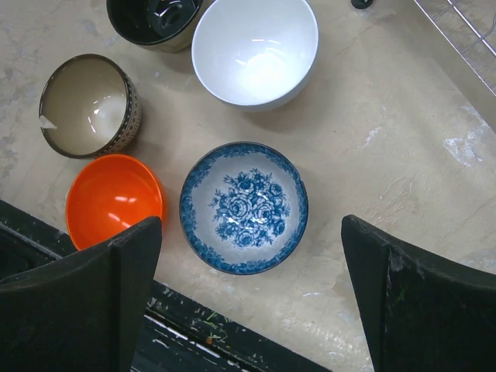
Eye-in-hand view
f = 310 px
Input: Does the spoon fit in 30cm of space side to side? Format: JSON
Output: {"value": null}
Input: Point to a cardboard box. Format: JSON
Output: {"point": null}
